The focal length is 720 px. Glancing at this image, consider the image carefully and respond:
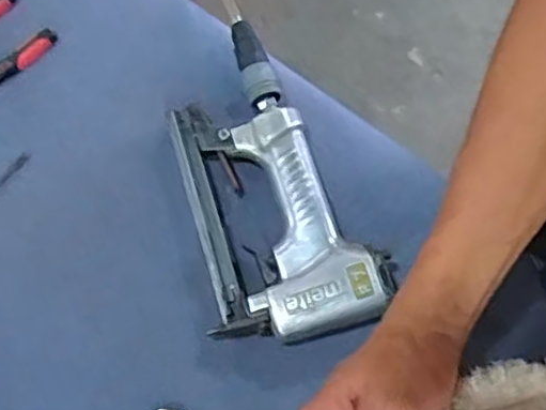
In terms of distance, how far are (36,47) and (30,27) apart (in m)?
0.017

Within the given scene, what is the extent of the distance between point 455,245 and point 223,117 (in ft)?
0.828

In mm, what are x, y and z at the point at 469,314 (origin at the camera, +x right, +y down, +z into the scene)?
(101, 56, 369)

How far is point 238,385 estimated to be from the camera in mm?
512

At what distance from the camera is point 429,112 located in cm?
137.4

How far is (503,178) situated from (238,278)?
222 millimetres

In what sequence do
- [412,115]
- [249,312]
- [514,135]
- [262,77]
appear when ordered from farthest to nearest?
[412,115] > [262,77] > [249,312] > [514,135]

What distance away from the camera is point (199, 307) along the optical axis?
525 millimetres

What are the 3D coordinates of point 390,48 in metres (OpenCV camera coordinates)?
(0.227, -0.300, 1.426)

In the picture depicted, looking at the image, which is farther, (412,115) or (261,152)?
(412,115)

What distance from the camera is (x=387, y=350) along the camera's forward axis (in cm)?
35.5

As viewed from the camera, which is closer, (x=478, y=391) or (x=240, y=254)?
(x=478, y=391)

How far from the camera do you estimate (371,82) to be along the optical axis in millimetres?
1403

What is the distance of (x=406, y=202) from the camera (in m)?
0.572

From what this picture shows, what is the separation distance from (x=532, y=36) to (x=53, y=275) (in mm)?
367

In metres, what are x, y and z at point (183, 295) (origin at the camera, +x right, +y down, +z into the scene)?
(-0.067, 0.068, 0.529)

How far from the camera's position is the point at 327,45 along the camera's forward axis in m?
1.417

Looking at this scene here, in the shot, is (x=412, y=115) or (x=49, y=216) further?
(x=412, y=115)

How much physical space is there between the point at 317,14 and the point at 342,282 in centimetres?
102.9

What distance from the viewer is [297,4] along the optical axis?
1.439 metres

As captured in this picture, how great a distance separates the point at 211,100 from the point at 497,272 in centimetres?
28.1

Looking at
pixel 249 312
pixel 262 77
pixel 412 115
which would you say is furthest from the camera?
pixel 412 115

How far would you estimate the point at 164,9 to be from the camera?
0.606 m
